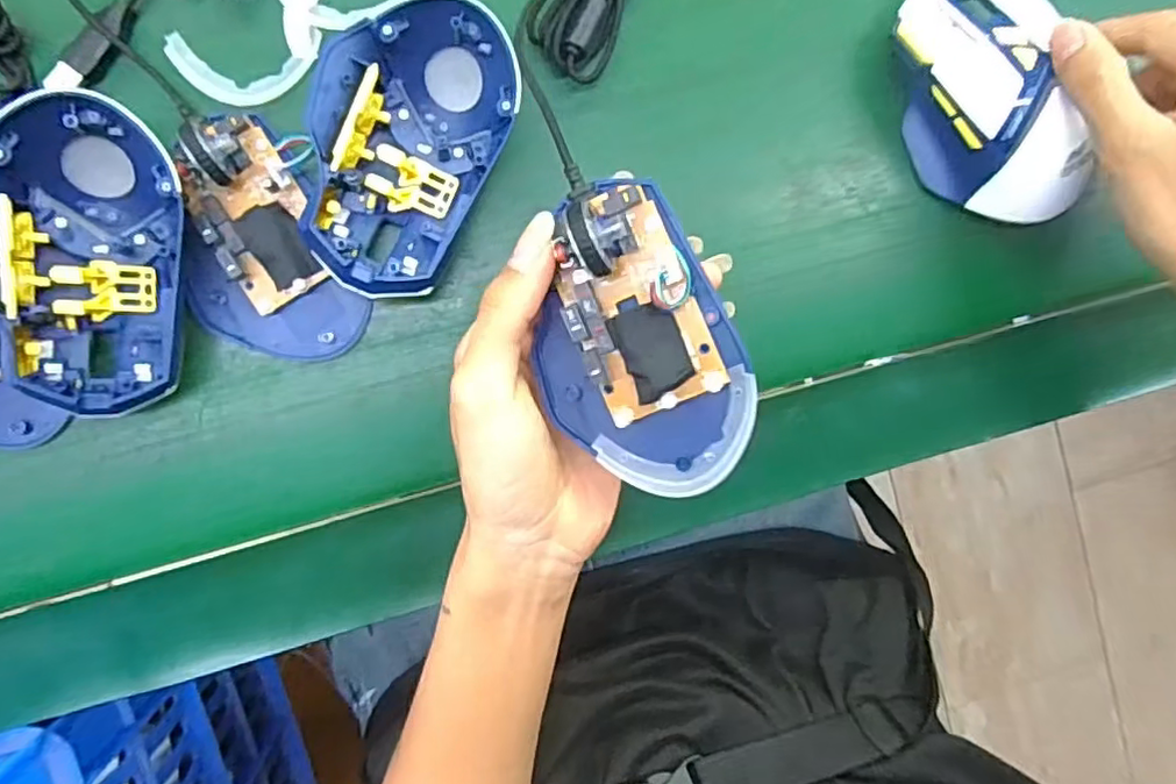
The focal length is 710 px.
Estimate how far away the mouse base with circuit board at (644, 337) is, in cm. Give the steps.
Opposite edges: (571, 196), (698, 496)
True size ≈ 11.6 cm
Apparent size = √((698 − 571)² + (496 − 196)²) = 326 px
Distance from the camera = focal length × true size ÷ apparent size = 710 × 11.6 ÷ 326 = 25.3 cm
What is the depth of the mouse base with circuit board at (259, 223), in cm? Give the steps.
Opposite edges: (190, 122), (330, 360)
True size ≈ 11.6 cm
Apparent size = √((330 − 190)² + (360 − 122)²) = 276 px
Distance from the camera = focal length × true size ÷ apparent size = 710 × 11.6 ÷ 276 = 29.8 cm
